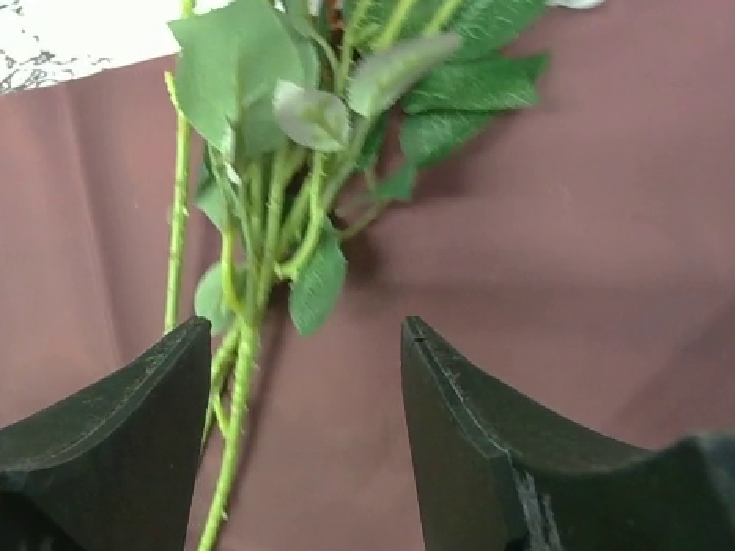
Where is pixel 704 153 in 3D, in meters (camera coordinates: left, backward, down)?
(-0.100, -0.188, -0.036)

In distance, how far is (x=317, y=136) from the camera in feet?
0.58

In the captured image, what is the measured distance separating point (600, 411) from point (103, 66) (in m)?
0.22

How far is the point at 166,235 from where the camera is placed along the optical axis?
0.24 m

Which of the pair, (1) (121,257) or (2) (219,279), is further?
(1) (121,257)

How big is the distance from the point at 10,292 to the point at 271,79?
0.564 ft

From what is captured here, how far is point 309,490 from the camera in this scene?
239 mm

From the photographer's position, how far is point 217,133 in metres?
0.18

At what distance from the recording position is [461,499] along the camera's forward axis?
8.3cm

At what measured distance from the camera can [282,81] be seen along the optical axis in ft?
0.53

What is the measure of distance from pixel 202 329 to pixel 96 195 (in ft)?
0.44

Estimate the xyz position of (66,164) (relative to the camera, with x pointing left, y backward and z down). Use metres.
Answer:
(0.122, -0.242, -0.045)

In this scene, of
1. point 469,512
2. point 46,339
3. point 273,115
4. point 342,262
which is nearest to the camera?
point 469,512

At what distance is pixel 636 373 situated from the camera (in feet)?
0.67

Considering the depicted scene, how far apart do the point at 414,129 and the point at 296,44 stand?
5.1 centimetres

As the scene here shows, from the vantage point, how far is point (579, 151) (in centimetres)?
19.6

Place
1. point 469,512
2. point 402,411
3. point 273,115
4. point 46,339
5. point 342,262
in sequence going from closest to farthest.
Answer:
point 469,512 < point 273,115 < point 342,262 < point 402,411 < point 46,339

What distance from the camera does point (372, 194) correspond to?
0.21 metres

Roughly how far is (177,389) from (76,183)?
0.533ft

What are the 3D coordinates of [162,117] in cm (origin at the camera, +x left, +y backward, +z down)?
(7.8, -22.8, -6.0)

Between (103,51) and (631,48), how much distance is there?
0.19 m

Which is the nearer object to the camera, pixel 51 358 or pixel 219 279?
pixel 219 279

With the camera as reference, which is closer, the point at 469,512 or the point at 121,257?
the point at 469,512
